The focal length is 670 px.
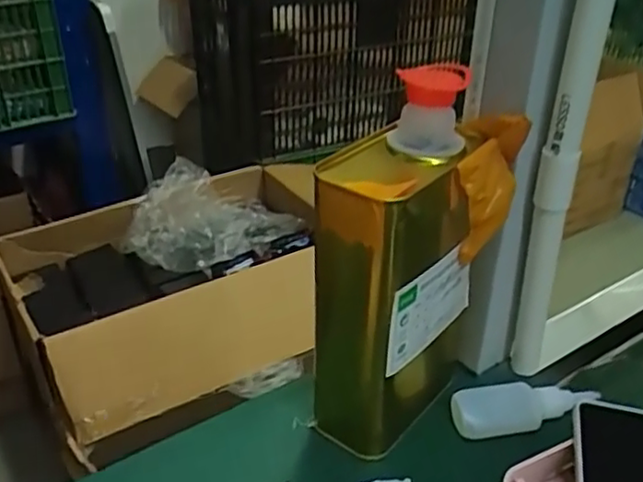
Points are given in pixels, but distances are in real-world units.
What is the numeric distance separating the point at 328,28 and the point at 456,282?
96.2cm

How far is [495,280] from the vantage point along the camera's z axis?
47.7 cm

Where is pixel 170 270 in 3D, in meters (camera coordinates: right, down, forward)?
(-0.306, 0.061, 1.369)

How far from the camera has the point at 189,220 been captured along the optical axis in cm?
149.3

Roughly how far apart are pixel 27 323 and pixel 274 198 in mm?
659

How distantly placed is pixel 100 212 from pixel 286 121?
467 mm

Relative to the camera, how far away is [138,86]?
1.88 m

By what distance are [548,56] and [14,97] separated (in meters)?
1.23

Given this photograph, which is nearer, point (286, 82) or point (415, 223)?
point (415, 223)

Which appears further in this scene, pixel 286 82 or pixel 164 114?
pixel 164 114

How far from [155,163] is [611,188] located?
1.42 metres

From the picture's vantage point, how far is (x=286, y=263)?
1.20 m

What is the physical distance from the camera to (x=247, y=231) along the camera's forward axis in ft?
4.35

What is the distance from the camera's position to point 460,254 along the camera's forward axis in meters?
0.42

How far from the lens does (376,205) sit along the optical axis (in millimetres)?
349

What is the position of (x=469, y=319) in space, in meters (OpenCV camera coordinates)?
(0.109, 0.058, 0.496)

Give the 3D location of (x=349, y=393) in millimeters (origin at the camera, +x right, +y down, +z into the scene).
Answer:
(19, 103, 455)

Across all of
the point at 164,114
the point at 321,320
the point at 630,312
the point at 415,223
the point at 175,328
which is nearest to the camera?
the point at 415,223

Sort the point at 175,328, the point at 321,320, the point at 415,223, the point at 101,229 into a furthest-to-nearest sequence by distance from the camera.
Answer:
the point at 101,229 → the point at 175,328 → the point at 321,320 → the point at 415,223

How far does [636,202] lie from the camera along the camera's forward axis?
201.6 cm

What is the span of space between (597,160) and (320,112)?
0.78 meters

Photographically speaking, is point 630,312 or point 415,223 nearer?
point 415,223

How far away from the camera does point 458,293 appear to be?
0.45 meters
